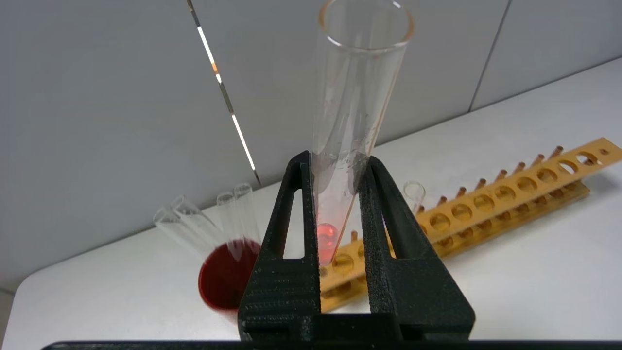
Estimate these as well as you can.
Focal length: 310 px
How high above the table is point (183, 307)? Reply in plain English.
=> Its height is 0.0 cm.
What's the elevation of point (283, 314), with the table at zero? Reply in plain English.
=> Its height is 33.4 cm.
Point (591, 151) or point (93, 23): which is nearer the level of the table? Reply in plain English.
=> Point (591, 151) is lower.
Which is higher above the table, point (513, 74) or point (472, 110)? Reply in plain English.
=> Point (513, 74) is higher.
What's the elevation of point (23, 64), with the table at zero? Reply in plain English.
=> Its height is 27.8 cm.
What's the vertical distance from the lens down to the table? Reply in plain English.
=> It's 40.7 cm up.
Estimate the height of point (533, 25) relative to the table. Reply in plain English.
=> It's 14.1 cm up.
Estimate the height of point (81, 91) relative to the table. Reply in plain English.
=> It's 23.8 cm up.
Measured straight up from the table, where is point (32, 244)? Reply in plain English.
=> It's 5.3 cm up.
